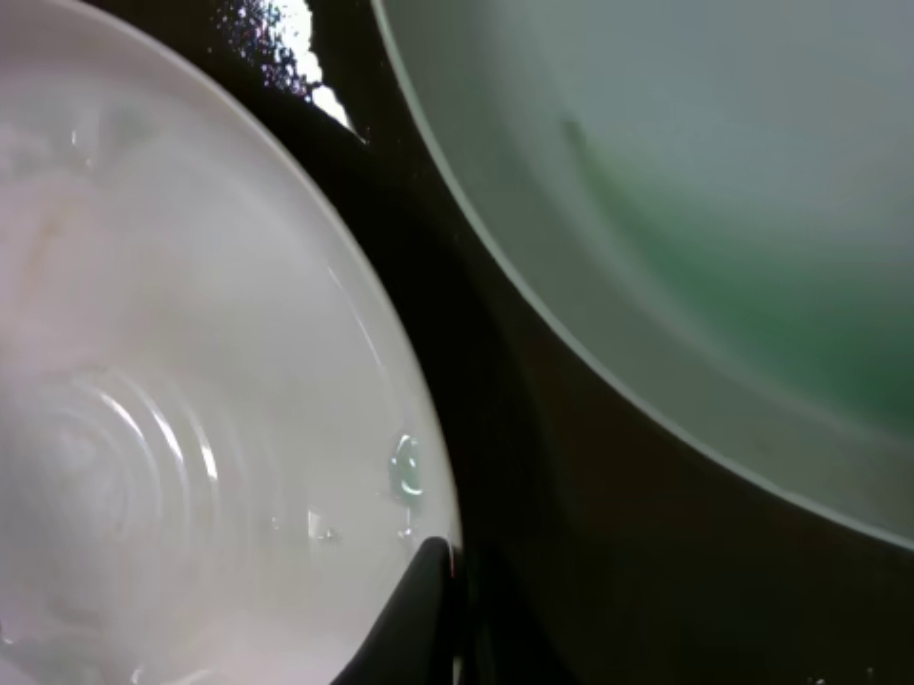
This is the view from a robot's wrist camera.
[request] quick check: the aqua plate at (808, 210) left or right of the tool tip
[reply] Right.
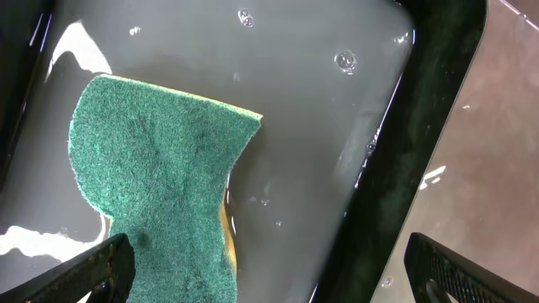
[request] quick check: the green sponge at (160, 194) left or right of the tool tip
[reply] Left.
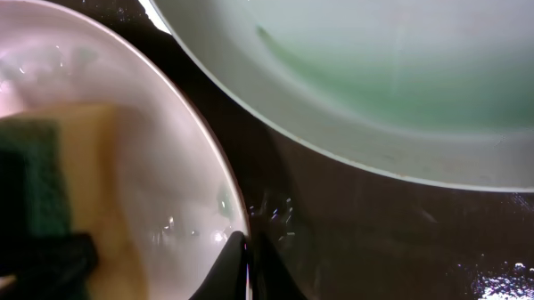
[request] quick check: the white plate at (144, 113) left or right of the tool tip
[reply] Left.
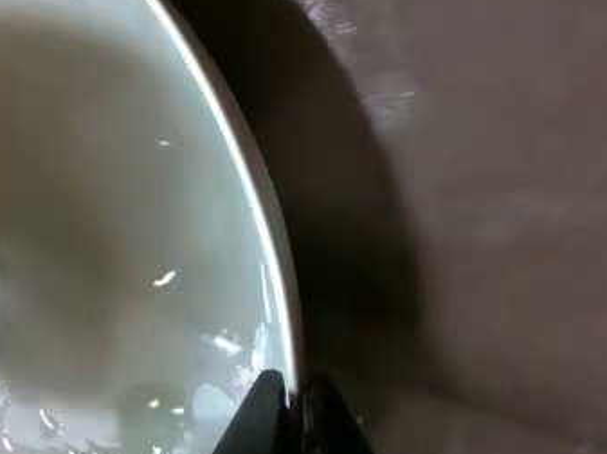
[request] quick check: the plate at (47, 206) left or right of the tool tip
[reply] Left.
